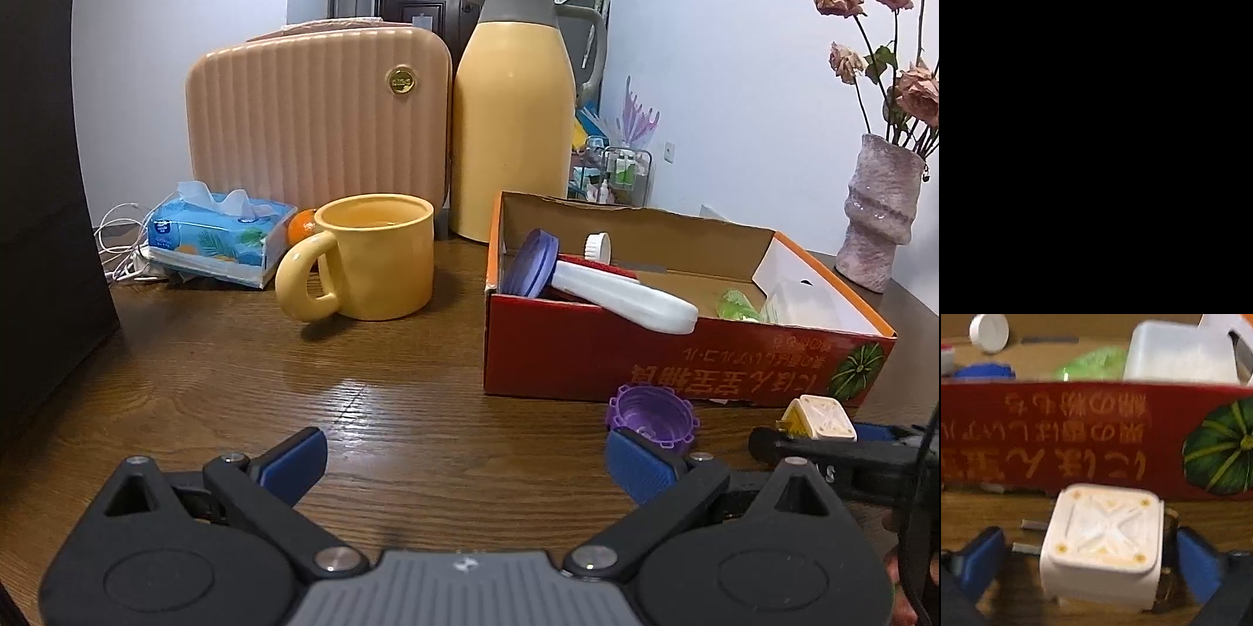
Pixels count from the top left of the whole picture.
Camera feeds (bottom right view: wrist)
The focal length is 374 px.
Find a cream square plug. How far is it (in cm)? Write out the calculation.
Position in the image: (1103, 545)
Edge pixels: (1045, 535), (1162, 555)
Apparent size = √((1162 - 1045)² + (555 - 535)²) = 119 px
Physical size ≈ 4.3 cm
Distance = focal length × physical size / apparent size = 374 × 4.3 / 119 = 13.5 cm
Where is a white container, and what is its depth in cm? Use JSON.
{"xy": [1179, 358], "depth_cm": 20.2}
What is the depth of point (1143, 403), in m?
0.153
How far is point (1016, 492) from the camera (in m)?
0.196
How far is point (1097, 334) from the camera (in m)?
0.368
